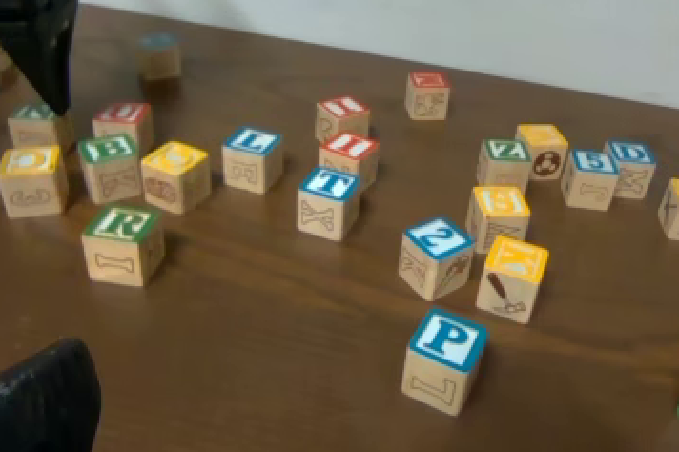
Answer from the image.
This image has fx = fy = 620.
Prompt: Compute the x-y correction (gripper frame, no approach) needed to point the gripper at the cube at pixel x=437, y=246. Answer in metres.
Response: Go 0.016 metres right and 0.105 metres down.

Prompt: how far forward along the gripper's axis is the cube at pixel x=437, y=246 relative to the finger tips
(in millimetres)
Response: About 214 millimetres along the axis.

